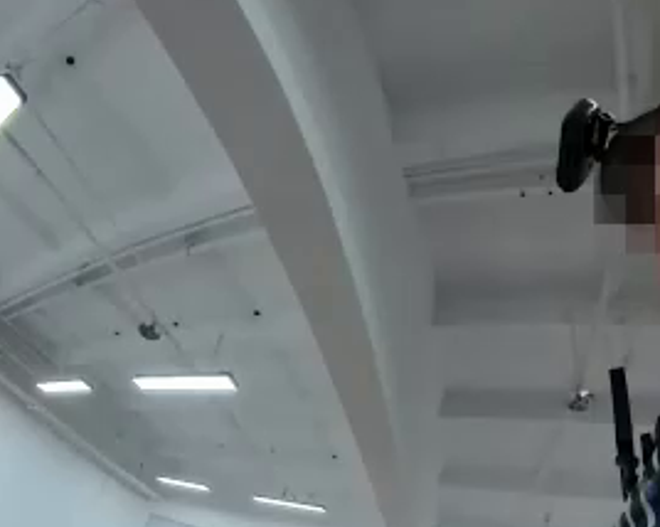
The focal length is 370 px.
Q1. What is the Euclidean distance between the surface at <481, 264> and the surface at <350, 466> (m)?
A1. 3.85 m.

Q2. So is the surface at <153, 129> further from the camera than 2 m, would you say? (yes/no)
A2. Yes.

Q3. How far back from the lens is the surface at <528, 461> (m)?
A3. 4.08 m.

Q4. Taking depth into account, what's the distance between the surface at <493, 230> and the surface at <528, 461> (m)?
A4. 3.05 m.

Q5. depth check: the surface at <350, 466> vs the surface at <52, 126>, which is farther
A5. The surface at <350, 466>.

Q6. Which one is closer to the lens, the surface at <493, 230> or the surface at <511, 151>, in this image?
A6. The surface at <511, 151>.

Q7. What is the true 3D distance from the surface at <153, 129> to the surface at <52, 126> (m)?
A7. 0.83 m.

